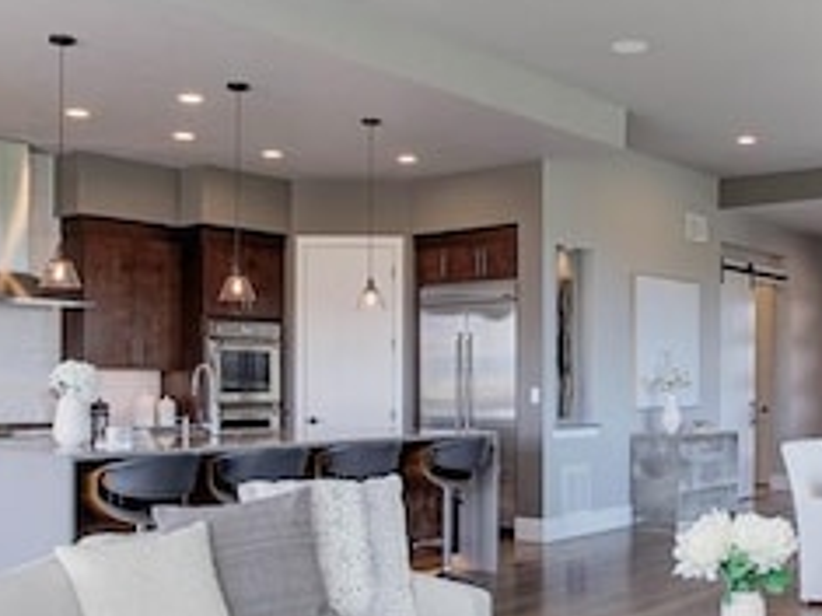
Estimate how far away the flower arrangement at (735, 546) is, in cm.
249.0
